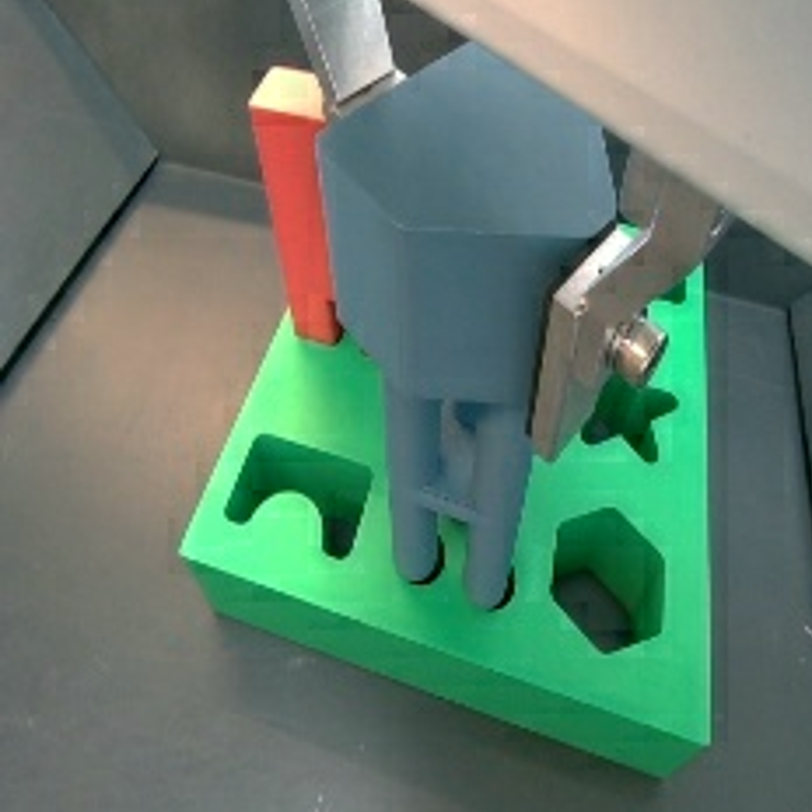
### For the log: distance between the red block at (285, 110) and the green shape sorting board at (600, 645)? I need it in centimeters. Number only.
23.3

